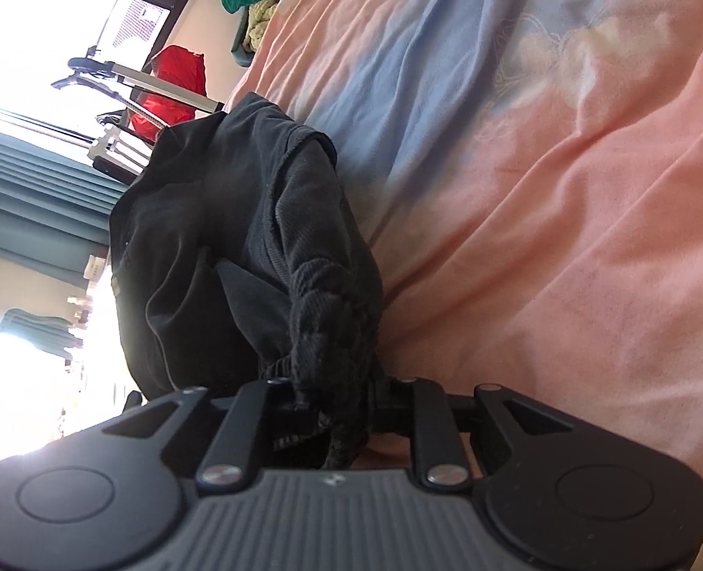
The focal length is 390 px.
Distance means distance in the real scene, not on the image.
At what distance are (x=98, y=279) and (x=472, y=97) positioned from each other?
2069 mm

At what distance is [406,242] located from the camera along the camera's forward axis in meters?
0.23

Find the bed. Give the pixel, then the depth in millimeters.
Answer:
[564, 184], 156 millimeters

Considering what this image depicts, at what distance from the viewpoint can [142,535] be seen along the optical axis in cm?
3.9

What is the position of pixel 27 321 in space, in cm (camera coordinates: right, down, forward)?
(-168.0, 20.7, 148.4)

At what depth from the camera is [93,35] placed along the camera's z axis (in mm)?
1306

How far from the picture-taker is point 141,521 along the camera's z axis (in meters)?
0.04

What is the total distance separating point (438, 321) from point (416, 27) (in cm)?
26.6

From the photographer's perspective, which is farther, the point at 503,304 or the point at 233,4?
the point at 233,4

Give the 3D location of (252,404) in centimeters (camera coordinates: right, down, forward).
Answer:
(-2.2, 2.7, 8.3)

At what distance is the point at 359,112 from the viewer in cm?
32.2

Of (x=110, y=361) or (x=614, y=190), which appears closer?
(x=614, y=190)

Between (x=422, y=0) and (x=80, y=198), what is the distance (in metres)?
2.01

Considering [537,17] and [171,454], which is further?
[537,17]

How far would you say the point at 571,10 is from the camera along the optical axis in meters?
0.16

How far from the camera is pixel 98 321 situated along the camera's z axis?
146.4cm

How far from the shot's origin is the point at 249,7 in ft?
4.08

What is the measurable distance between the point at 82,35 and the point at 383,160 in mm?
2061
